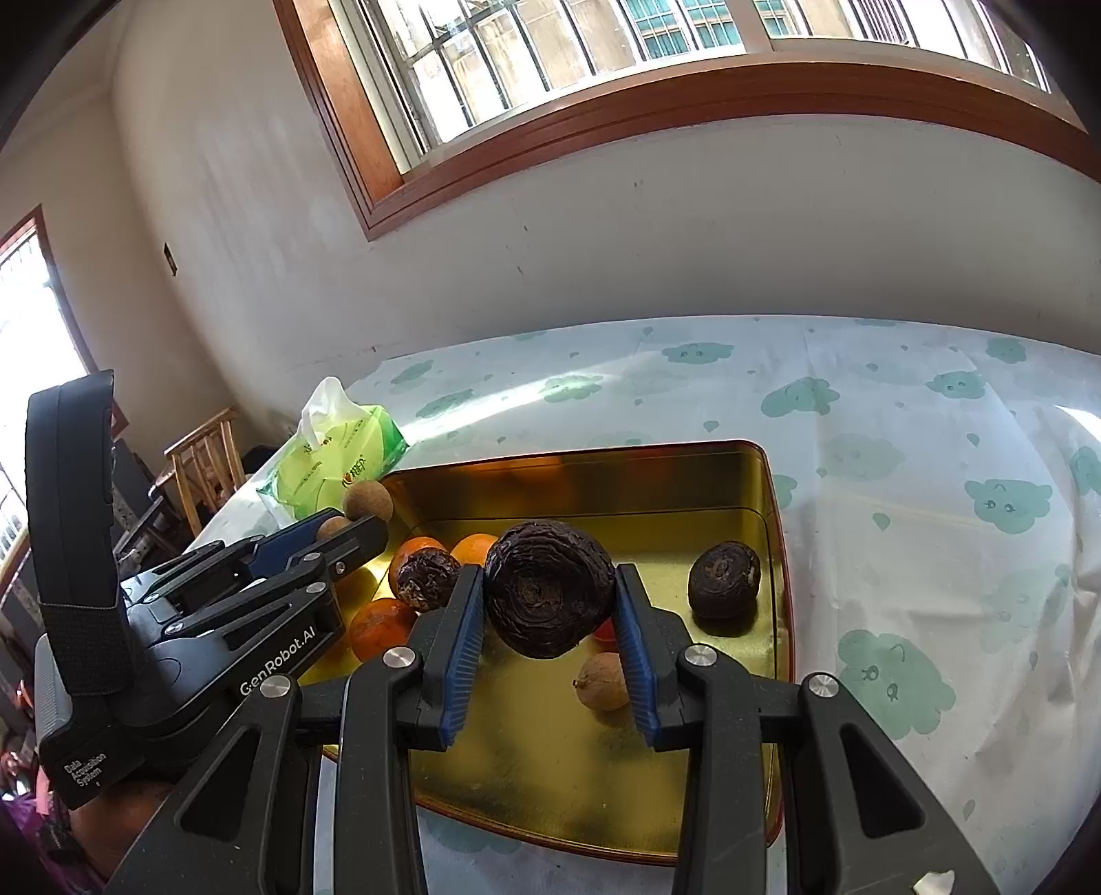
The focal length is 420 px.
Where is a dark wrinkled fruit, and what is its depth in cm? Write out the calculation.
Position in the image: (548, 573)
Opposite edges: (549, 520), (549, 657)
Span in pixels = 657 - 520 = 137 px
Real span ~ 3.8 cm
Depth = focal length * real span / span in pixels = 420 * 3.8 / 137 = 11.6 cm
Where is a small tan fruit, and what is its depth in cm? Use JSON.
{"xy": [602, 688], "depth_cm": 14.9}
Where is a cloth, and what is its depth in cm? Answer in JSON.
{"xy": [866, 414], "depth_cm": 23.4}
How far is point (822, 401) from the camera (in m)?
0.258
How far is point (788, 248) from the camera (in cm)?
40.3
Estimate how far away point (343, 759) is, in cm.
4.7
